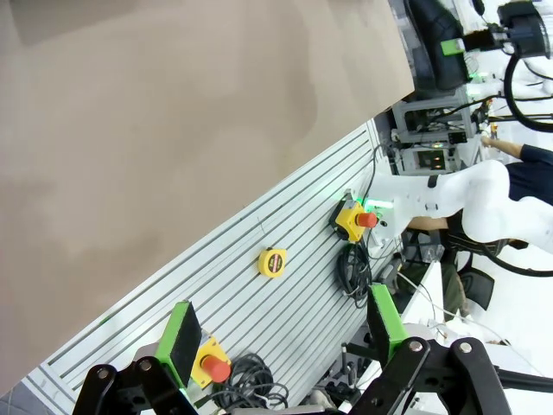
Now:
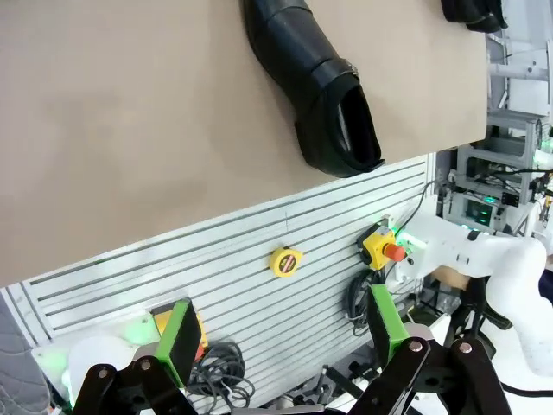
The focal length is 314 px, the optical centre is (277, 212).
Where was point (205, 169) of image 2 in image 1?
[178, 195]
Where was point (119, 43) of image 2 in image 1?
[77, 88]
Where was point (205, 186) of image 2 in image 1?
[181, 210]
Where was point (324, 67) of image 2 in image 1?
moved
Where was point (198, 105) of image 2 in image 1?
[160, 134]
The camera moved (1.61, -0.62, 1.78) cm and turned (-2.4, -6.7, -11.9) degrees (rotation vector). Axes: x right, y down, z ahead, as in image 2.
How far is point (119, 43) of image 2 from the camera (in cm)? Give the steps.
Match in image 1: (77, 88)
Lens distortion: too large to triangulate
Depth by eye ~ 25.8 cm
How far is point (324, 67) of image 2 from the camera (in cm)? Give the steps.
Match in image 1: it moved, so can't triangulate
Depth by eye ~ 30.9 cm
